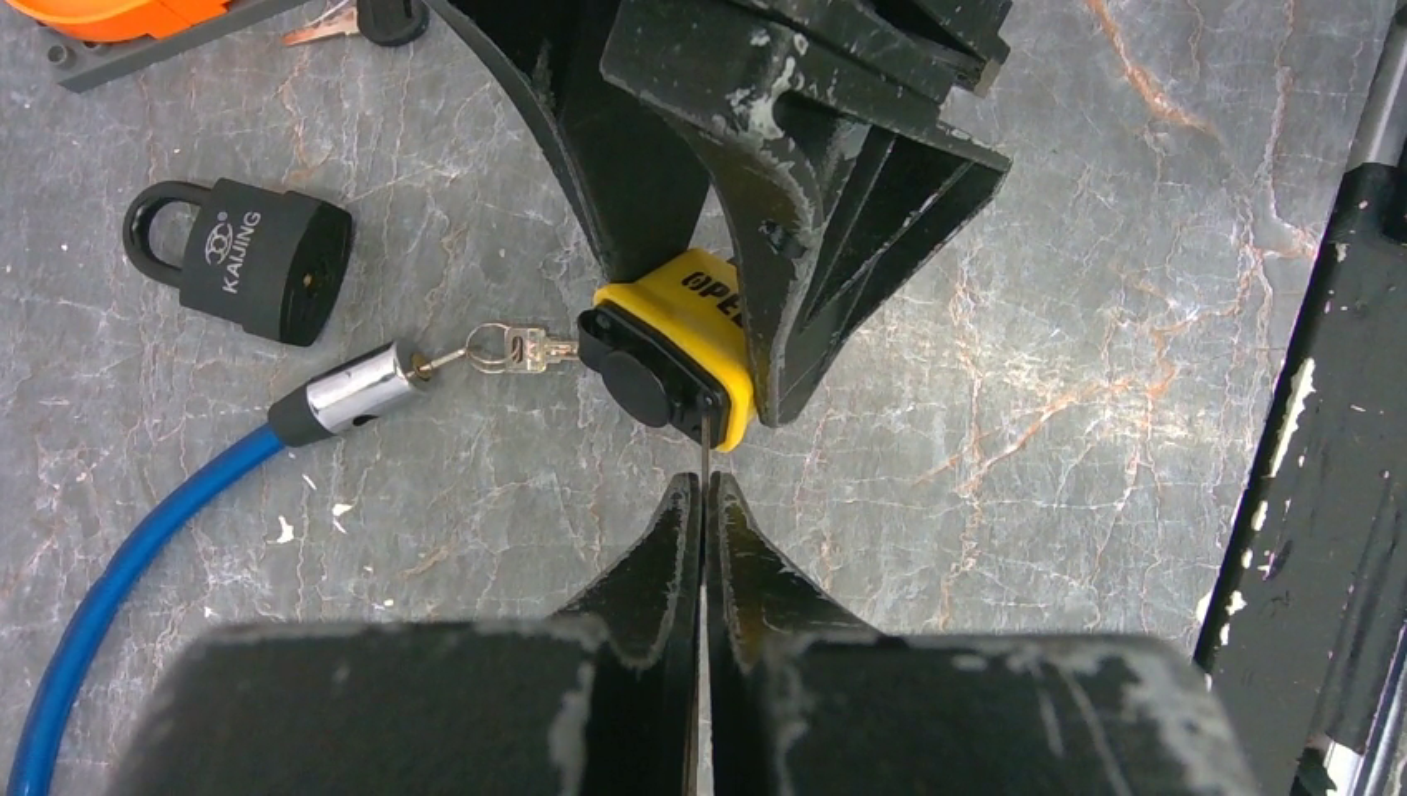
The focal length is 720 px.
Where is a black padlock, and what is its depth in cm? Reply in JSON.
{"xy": [249, 252], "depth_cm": 26.6}
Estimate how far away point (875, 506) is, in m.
0.274
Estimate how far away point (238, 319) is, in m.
0.269
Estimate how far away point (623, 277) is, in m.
0.181
